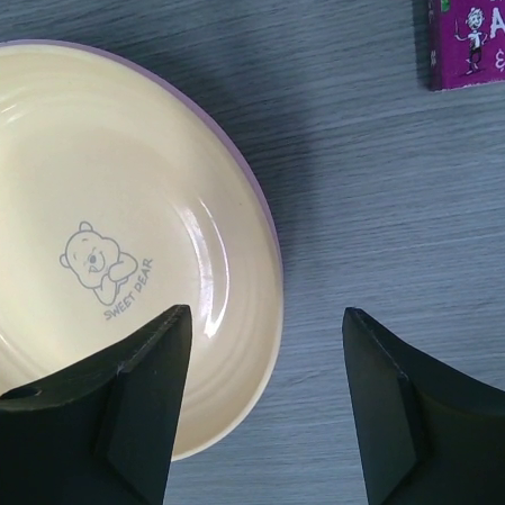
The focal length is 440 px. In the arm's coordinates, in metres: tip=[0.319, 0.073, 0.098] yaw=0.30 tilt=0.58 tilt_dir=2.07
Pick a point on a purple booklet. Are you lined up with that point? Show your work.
Purple booklet: pixel (489, 36)
Spot straight below the gripper: (279, 272)
Gap right in the image ≈ 0.077 m
Gap up in the image ≈ 0.094 m
Image right, in the arm's axes = (cos(yaw), sin(yaw)) = (cos(0.30), sin(0.30)) = (0.955, 0.296)
Image up, in the arm's axes = (-sin(yaw), cos(yaw)) = (-0.296, 0.955)
Move = gap right × image right + gap up × image up = 0.077 × (0.955, 0.296) + 0.094 × (-0.296, 0.955) = (0.046, 0.113) m
Goal = tip + move = (0.319, 0.073) + (0.046, 0.113) = (0.365, 0.186) m
Distance to move = √(0.046² + 0.113²) = 0.122 m
Lined up (within 0.02 m)? 0.122 ≥ 0.02, so no
